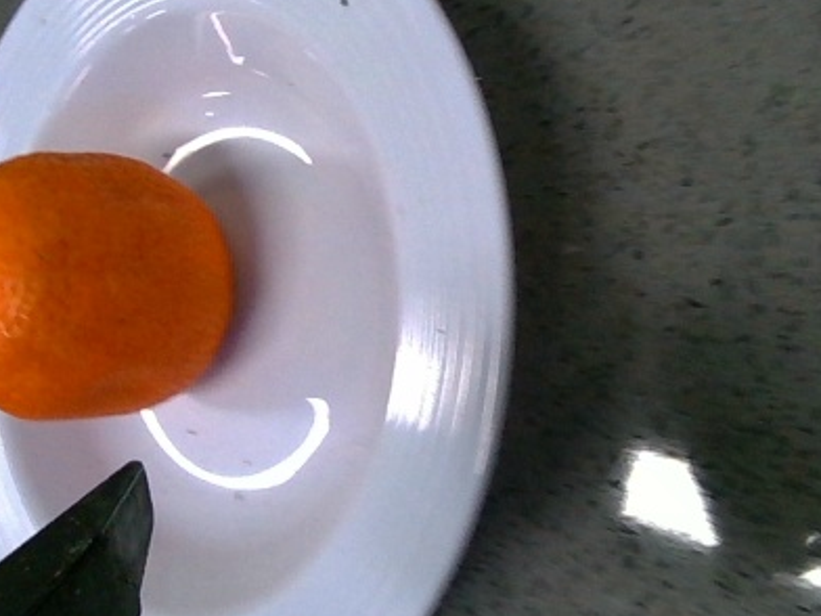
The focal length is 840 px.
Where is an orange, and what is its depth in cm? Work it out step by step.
Position in the image: (78, 271)
Edges: (76, 154), (76, 415)
Size in pixels = 415 - 154 = 261 px
Physical size ≈ 6.5 cm
Distance from the camera = focal length * physical size / size in pixels = 840 * 6.5 / 261 = 20.9 cm
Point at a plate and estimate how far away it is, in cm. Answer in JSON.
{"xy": [231, 34], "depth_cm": 22.3}
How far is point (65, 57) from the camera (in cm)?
24.9
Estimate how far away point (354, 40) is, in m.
0.182
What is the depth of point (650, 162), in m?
0.173
